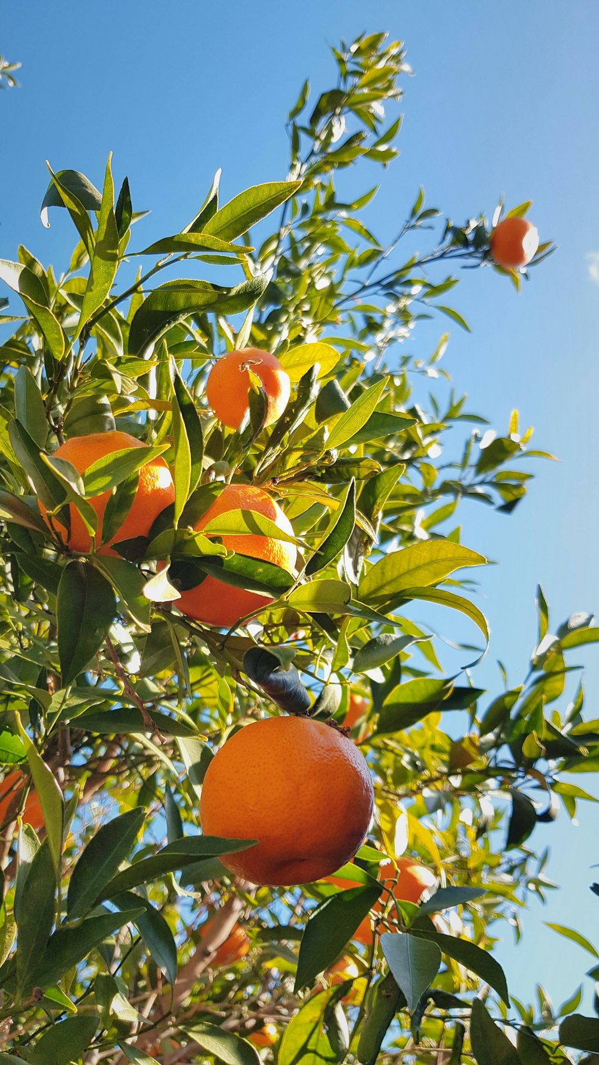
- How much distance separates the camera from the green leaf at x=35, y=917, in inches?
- 17.2in
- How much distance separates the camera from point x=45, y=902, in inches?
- 17.3in
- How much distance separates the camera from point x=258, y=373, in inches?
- 23.3in
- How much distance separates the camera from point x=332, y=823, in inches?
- 19.3in
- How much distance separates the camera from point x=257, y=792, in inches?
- 19.1in
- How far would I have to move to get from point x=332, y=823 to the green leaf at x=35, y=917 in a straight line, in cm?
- 14.7cm
